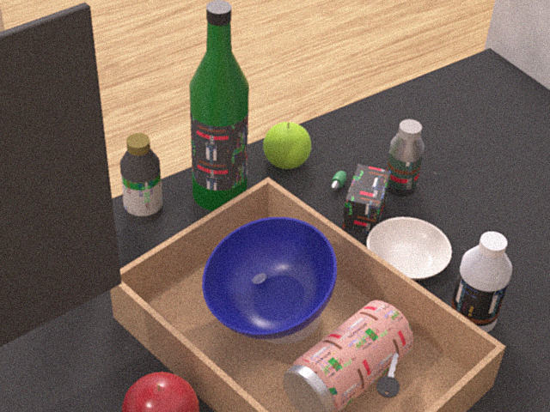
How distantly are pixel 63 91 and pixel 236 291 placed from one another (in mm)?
408

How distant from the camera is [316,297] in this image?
1105mm

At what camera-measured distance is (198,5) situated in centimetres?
297.3

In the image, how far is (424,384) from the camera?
1.08m

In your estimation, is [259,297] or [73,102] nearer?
[73,102]

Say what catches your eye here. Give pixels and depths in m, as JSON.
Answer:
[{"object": "bowl", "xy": [411, 246], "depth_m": 1.245}, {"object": "jar", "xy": [348, 359], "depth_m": 1.020}]

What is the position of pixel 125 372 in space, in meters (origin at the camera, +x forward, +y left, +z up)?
(1.085, 0.173, -0.194)

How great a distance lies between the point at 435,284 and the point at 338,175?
22.2cm

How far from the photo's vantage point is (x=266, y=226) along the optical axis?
44.63 inches

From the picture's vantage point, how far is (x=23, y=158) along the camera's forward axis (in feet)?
2.69

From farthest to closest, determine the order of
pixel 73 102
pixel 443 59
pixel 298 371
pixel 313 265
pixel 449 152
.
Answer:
pixel 443 59, pixel 449 152, pixel 313 265, pixel 298 371, pixel 73 102

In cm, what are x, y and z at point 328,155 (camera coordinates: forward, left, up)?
(138.1, -7.9, 7.4)

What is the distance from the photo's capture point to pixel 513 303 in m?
1.19

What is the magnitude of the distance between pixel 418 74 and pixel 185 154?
0.76 m

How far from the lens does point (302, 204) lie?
1.19 m

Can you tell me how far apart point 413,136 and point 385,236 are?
0.462 feet

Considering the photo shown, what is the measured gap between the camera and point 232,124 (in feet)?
3.89

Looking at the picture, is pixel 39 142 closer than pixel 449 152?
Yes
